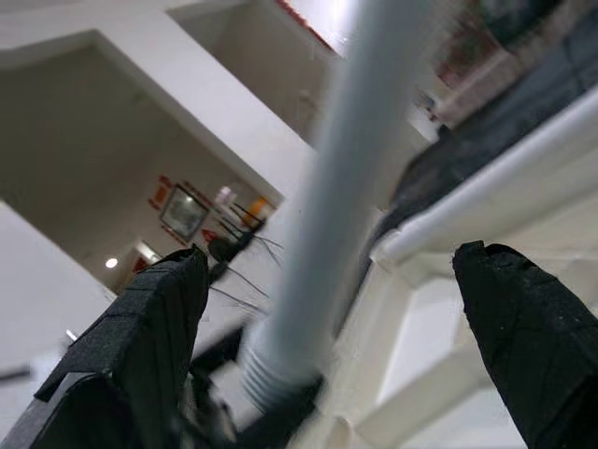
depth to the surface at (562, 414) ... 64 millimetres.
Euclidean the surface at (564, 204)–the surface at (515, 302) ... 264 millimetres.
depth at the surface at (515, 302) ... 77 millimetres.
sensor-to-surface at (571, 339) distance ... 62 millimetres.
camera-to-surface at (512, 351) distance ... 77 millimetres.
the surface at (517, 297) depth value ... 76 millimetres.
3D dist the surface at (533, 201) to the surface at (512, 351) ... 271 millimetres.
